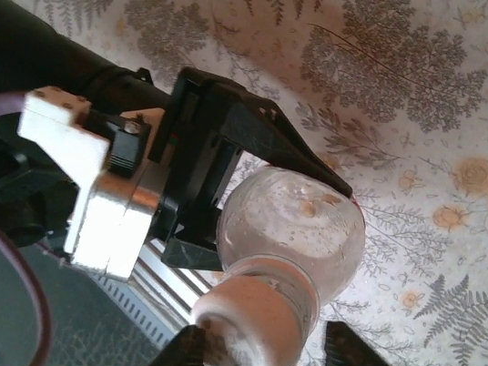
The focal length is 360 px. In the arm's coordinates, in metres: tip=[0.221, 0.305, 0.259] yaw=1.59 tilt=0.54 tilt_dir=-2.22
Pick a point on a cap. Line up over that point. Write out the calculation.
Cap: at (249, 323)
Where the gripper would land: (266, 340)
Gap right in the image ≈ -0.001 m
Gap up in the image ≈ 0.008 m
Image right, in the arm's axes = (cos(yaw), sin(yaw)) = (cos(1.59), sin(1.59)) = (-0.019, 1.000)
Image up, in the arm's axes = (-sin(yaw), cos(yaw)) = (-1.000, -0.019)
Move = gap right · image right + gap up · image up = -0.001 · (-0.019, 1.000) + 0.008 · (-1.000, -0.019) = (-0.008, -0.001) m
Target = tip + move = (0.221, 0.305) + (-0.008, -0.001) = (0.213, 0.304) m
Distance to move = √((-0.008)² + (-0.001)²) = 0.008 m
Lined up to begin with (within 0.02 m)? 0.008 < 0.02, so yes
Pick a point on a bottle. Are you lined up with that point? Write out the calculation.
Bottle: at (303, 228)
Where the gripper would land: (266, 340)
Gap right in the image ≈ -0.009 m, after correcting for the viewing angle (in raw pixels, the point is right of the landing spot)
Gap up in the image ≈ 0.022 m
Image right, in the arm's axes = (cos(yaw), sin(yaw)) = (cos(1.59), sin(1.59)) = (-0.019, 1.000)
Image up, in the arm's axes = (-sin(yaw), cos(yaw)) = (-1.000, -0.019)
Move = gap right · image right + gap up · image up = -0.009 · (-0.019, 1.000) + 0.022 · (-1.000, -0.019) = (-0.022, -0.009) m
Target = tip + move = (0.221, 0.305) + (-0.022, -0.009) = (0.199, 0.296) m
Distance to move = √((-0.022)² + (-0.009)²) = 0.024 m
Lined up (within 0.02 m)? 0.024 ≥ 0.02, so no
